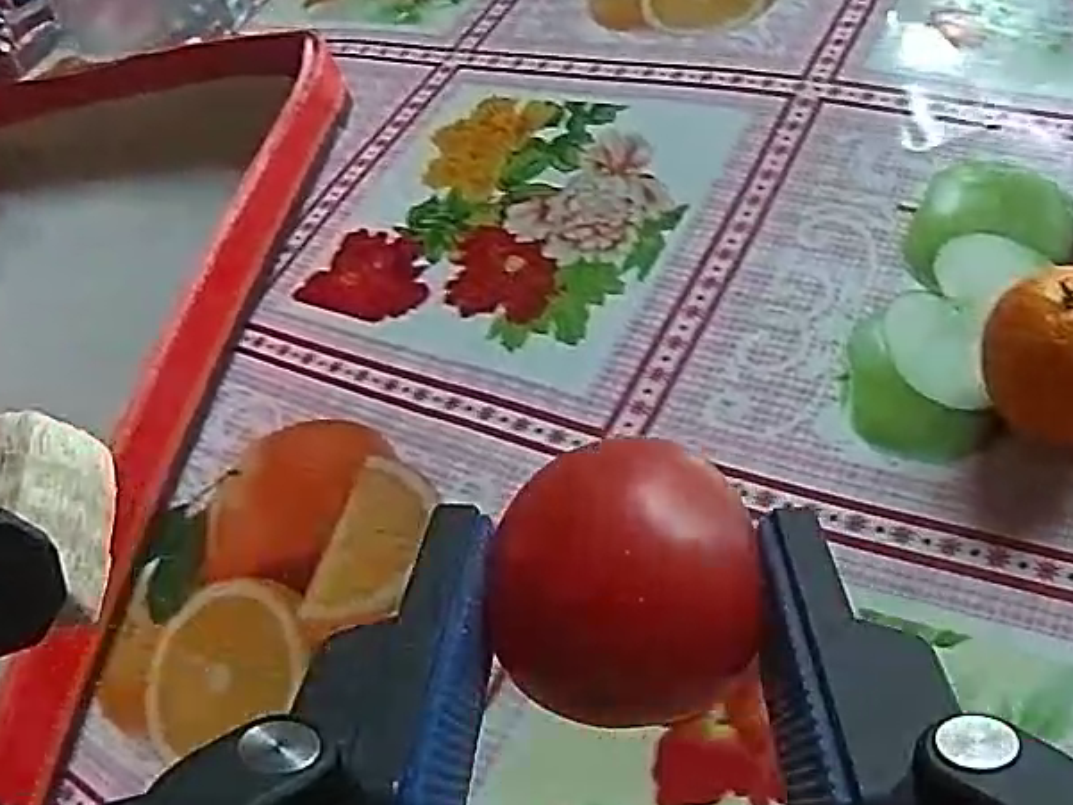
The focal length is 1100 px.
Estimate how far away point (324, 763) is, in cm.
7.6
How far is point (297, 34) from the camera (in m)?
0.33
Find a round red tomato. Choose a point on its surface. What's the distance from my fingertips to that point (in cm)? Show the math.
Where the fingertips would meet: at (625, 556), depth ≈ 12.9 cm
Round red tomato: at (629, 584), depth ≈ 10.6 cm
Forward = object depth − fingertip depth = 10.6 − 12.9 = -2.3 cm
Right of the fingertips ≈ 0.0 cm
Down from the fingertips ≈ -0.4 cm
Straight-line distance = √(forward² + right² + down²) = √((-2.3)² + 0.0² + (-0.4)²) = 2.3 cm
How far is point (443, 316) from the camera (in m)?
0.27
